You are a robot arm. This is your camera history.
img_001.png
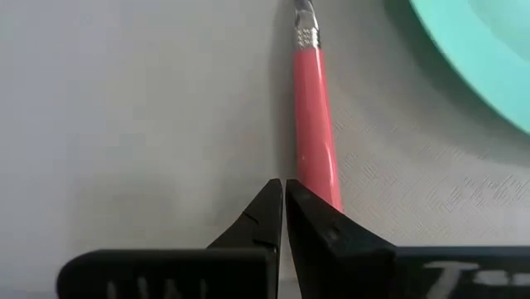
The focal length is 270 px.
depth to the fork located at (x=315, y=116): 0.113m
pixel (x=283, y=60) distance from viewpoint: 0.129m
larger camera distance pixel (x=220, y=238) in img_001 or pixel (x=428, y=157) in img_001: pixel (x=428, y=157) in img_001
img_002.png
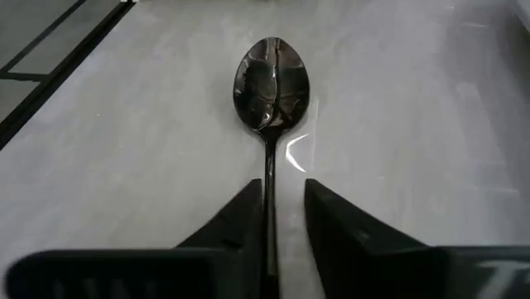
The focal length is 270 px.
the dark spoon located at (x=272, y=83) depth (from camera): 0.121m
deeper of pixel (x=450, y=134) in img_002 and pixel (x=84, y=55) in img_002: pixel (x=84, y=55) in img_002
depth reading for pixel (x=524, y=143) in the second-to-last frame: 0.140m
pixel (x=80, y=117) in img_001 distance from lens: 0.119m
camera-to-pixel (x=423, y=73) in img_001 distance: 0.135m
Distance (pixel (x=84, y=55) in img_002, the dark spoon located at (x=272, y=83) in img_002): 0.147m
